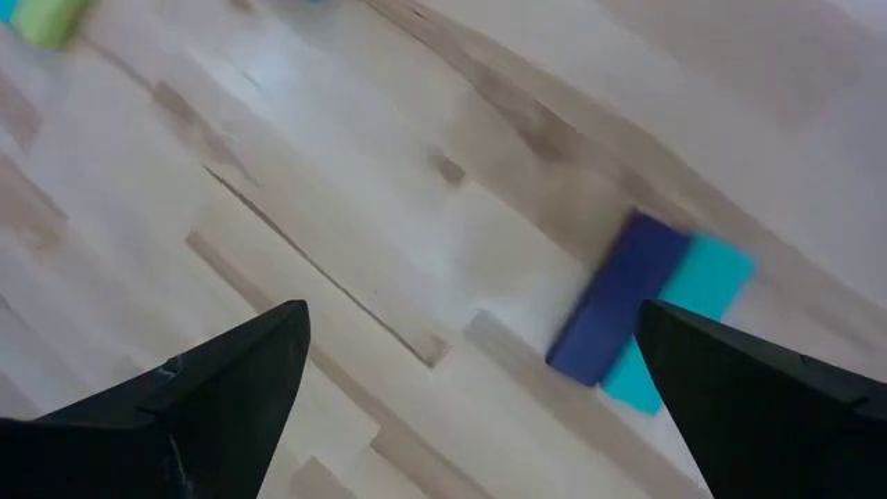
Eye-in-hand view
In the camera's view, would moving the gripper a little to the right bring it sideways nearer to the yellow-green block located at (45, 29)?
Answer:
no
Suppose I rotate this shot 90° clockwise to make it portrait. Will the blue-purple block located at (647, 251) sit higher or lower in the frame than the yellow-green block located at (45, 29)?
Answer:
lower
